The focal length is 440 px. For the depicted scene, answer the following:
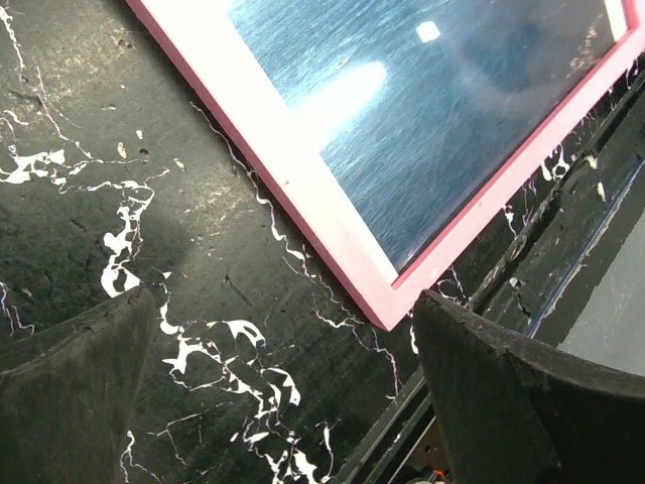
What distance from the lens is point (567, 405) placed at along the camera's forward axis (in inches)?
2.80

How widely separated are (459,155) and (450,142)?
0.045ft

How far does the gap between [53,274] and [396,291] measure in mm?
209

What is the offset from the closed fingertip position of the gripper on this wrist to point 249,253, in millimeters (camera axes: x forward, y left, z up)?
(97, 28, 13)

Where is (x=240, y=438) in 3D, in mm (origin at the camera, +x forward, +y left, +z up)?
(257, 50, -118)

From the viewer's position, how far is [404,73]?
11.55 inches

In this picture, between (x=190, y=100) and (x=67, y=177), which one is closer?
(x=67, y=177)

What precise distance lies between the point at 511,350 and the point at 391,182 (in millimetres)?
215

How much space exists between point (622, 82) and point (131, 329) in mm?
537

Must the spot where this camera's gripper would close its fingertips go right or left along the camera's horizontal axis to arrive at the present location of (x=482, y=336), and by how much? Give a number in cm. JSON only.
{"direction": "right", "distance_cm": 5.1}

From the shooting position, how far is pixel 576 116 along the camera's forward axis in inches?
16.55

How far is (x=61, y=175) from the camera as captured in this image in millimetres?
186

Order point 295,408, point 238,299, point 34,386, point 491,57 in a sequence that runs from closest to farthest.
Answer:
point 34,386, point 238,299, point 295,408, point 491,57

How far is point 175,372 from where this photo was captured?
228 millimetres

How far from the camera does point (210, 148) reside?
22.5 cm

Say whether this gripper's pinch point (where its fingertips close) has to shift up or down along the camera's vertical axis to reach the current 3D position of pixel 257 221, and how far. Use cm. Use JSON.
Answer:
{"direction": "up", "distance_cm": 3.1}

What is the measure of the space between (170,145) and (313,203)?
0.088 metres

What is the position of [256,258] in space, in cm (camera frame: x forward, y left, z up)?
(24.8, 3.8, -1.0)

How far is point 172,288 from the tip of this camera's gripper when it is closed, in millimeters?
97

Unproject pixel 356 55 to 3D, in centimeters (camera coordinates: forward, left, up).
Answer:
(26.7, -2.0, 11.3)

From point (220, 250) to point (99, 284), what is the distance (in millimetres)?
63

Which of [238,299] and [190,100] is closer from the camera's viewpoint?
[190,100]

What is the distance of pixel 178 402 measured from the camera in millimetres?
231

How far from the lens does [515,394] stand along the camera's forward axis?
87 millimetres

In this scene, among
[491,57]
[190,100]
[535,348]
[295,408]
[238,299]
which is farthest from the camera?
[491,57]

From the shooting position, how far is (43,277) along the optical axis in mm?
186

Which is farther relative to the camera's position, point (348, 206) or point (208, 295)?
point (348, 206)
